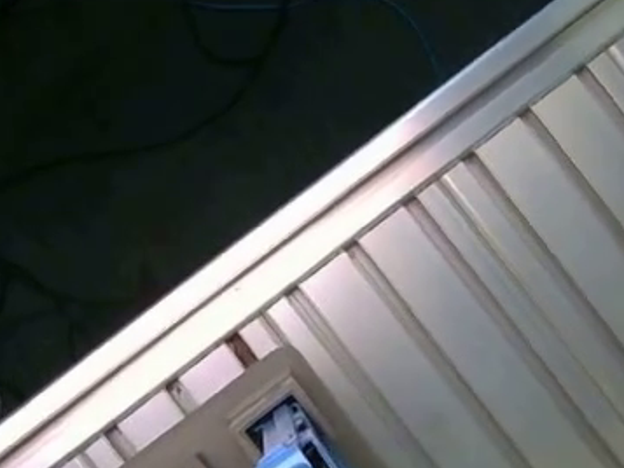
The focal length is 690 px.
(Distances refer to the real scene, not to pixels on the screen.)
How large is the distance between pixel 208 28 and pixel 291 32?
0.464ft

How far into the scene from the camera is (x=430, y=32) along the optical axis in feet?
4.09

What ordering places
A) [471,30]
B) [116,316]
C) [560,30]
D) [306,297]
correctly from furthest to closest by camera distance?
[471,30] → [116,316] → [560,30] → [306,297]

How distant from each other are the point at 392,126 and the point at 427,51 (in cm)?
91.6

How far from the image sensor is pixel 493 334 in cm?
36.8

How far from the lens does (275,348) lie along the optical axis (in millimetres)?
358

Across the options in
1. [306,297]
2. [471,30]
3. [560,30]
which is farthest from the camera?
[471,30]

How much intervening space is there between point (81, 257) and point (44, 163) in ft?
0.56

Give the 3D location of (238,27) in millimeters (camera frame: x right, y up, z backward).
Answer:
(-128, 355, -1217)

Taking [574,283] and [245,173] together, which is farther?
[245,173]

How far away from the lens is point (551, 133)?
1.258ft

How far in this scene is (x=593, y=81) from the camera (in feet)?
1.28

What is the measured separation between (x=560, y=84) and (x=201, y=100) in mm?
884

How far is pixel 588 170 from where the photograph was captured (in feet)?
1.26

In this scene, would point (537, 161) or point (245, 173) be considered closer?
point (537, 161)

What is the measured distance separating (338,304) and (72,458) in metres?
0.16

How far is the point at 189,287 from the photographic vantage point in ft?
1.18

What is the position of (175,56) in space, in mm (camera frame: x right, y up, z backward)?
(-234, 302, -1200)

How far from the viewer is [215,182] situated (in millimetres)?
1181

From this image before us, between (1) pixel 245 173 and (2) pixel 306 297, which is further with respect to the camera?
(1) pixel 245 173

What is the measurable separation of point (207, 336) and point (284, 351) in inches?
1.62

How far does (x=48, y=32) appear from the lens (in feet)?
3.88

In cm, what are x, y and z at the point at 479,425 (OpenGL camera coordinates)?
(8.8, -10.1, -36.2)
